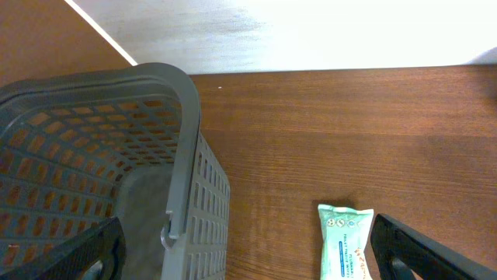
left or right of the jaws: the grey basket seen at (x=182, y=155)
Left.

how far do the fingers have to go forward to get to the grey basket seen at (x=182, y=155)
116 millimetres.

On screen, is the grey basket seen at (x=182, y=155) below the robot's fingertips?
No.

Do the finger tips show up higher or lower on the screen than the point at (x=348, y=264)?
Higher.

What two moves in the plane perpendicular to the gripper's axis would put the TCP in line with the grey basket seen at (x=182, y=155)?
Left 56 millimetres / down 34 millimetres.

